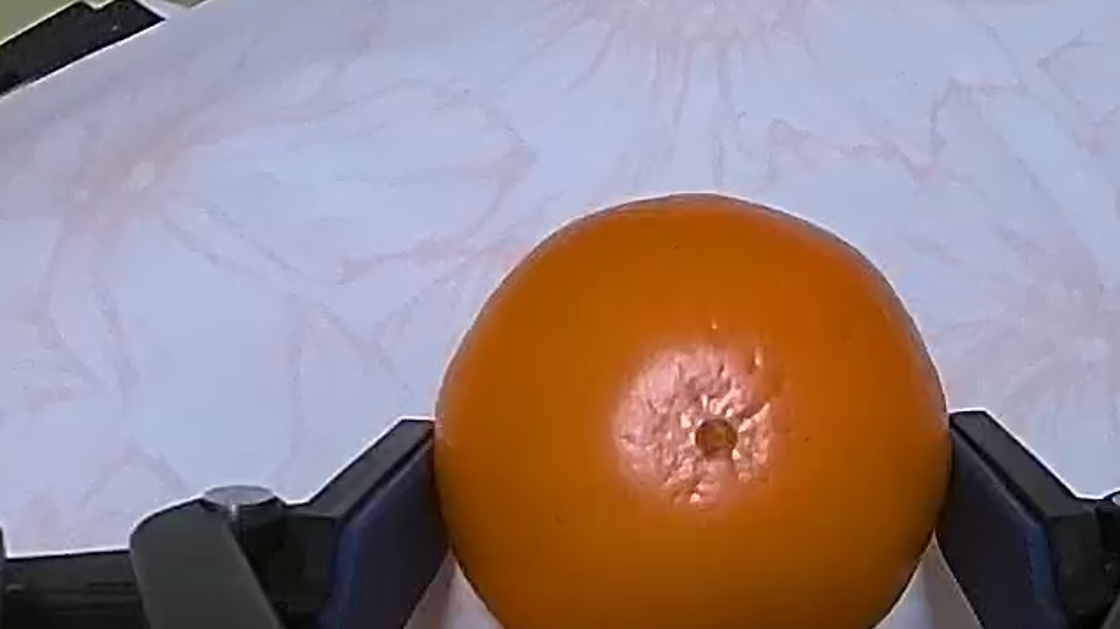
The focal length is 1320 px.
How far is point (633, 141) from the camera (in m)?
0.20
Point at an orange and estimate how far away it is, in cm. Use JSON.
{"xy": [691, 427], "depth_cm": 12.5}
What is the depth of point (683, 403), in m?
0.13
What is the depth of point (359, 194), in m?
0.19
